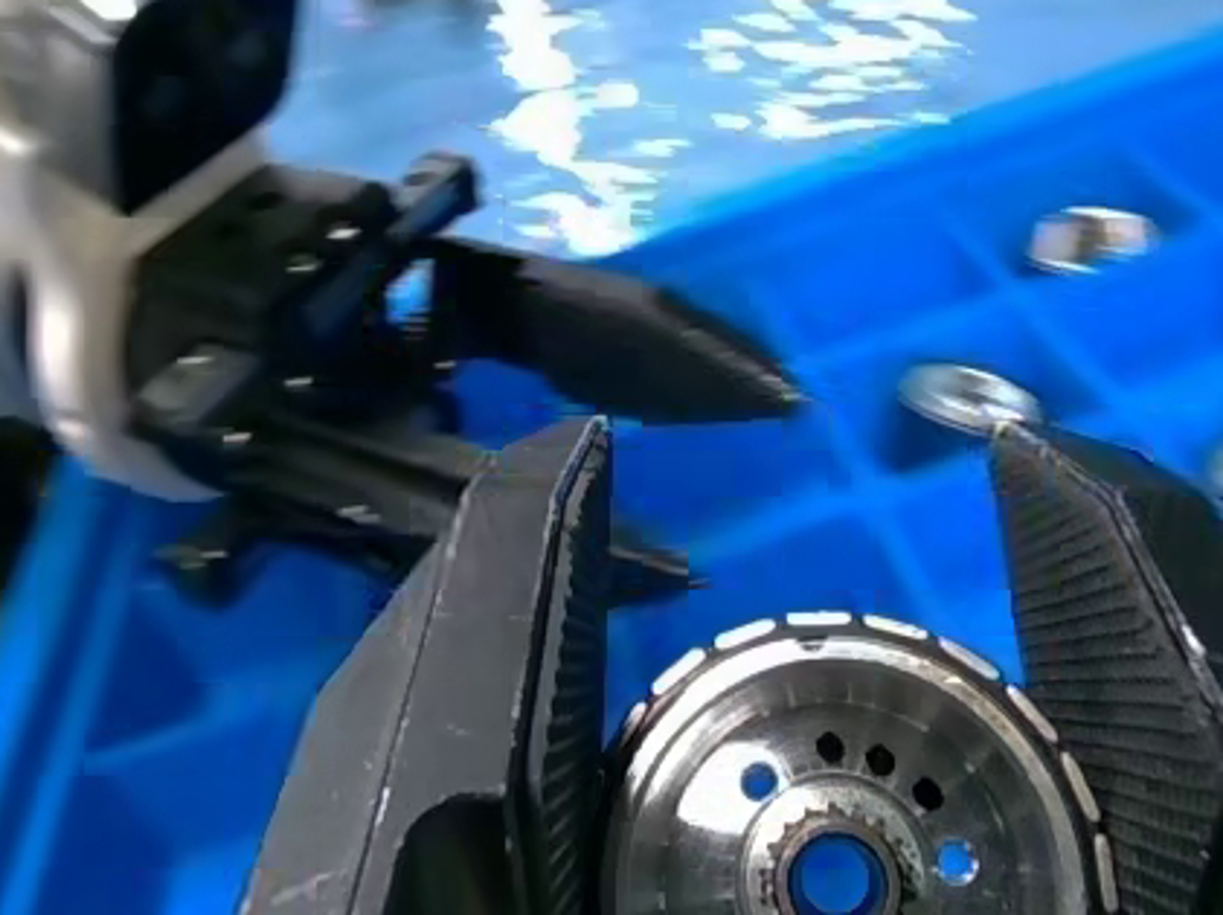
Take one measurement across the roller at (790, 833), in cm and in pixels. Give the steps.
True size ≈ 3.4 cm
Edge pixels: (605, 833), (1102, 833)
Apparent size = 1102 - 605 = 497 px
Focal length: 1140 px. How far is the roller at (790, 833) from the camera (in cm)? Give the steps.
Depth = focal length × true size / apparent size = 1140 × 3.4 / 497 = 7.8 cm
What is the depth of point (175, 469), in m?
0.177
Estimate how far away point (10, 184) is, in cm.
16.8
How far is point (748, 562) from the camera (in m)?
0.224
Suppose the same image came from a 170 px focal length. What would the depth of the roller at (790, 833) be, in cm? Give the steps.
Depth = focal length × true size / apparent size = 170 × 3.4 / 497 = 1.2 cm
